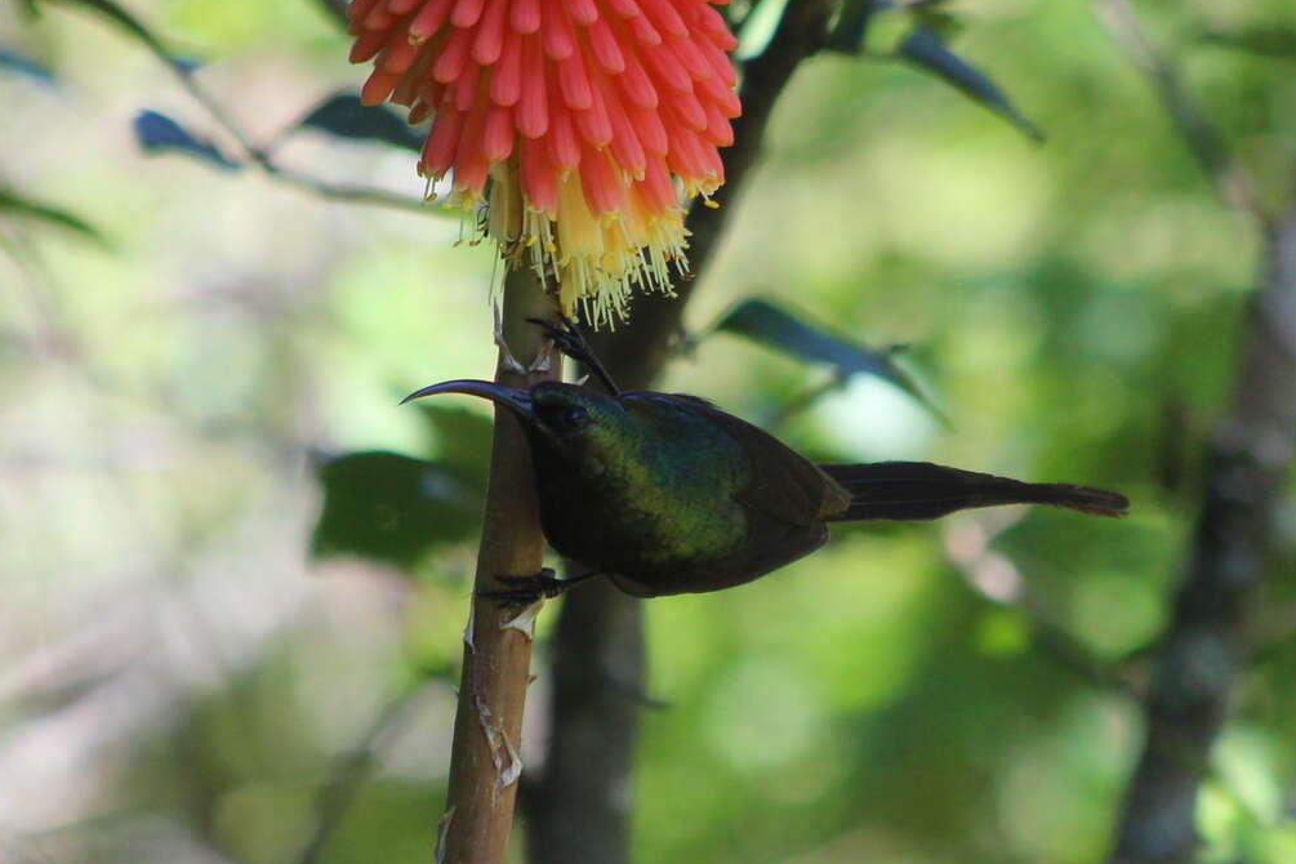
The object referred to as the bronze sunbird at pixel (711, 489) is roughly 17.7 centimetres long.
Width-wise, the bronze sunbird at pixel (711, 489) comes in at 4.5 centimetres.
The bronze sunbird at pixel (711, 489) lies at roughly 70.8 centimetres from the camera.
